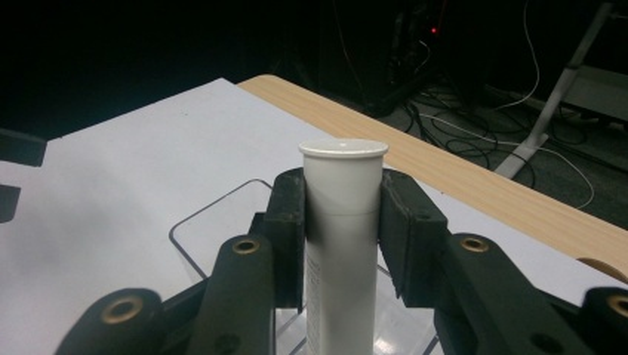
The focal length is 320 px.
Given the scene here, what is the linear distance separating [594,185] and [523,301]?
1.54 metres

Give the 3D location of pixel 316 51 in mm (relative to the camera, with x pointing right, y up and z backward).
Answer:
(13, 556, -1419)

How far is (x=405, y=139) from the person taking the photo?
1.424 feet

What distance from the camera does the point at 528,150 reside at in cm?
132.1

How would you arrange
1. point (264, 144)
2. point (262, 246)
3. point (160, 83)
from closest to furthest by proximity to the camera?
point (262, 246)
point (264, 144)
point (160, 83)

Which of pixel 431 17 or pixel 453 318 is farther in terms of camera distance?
pixel 431 17

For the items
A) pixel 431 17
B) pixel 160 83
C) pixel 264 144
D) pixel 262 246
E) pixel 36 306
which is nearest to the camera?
pixel 262 246

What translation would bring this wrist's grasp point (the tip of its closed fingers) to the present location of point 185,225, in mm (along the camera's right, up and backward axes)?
(-76, -19, -57)

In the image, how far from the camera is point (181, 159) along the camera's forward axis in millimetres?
374

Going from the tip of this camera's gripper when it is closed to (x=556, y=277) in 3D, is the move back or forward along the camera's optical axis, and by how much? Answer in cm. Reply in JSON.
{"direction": "forward", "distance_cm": 14.0}

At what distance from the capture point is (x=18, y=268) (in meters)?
0.27

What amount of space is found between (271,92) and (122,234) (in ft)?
1.10

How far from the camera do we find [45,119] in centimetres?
58.5

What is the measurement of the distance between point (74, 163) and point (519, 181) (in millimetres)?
1366

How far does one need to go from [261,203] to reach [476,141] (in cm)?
143.5

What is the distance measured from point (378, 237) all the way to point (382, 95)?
1.43m

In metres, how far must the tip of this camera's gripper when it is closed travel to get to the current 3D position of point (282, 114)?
0.35

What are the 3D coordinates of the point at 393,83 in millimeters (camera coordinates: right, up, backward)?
(380, 445, -1531)

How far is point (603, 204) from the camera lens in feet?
3.70

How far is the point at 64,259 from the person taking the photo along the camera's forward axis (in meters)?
0.27

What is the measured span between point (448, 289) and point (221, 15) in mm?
899

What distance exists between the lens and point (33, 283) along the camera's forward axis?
0.26 m

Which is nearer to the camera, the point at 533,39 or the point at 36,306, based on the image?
the point at 36,306

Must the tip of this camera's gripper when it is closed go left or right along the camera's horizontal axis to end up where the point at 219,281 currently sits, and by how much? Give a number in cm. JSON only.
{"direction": "left", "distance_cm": 2.6}

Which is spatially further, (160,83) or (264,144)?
(160,83)

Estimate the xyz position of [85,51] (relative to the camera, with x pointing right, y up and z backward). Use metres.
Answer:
(-0.429, 0.237, -0.600)

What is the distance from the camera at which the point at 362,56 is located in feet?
4.43
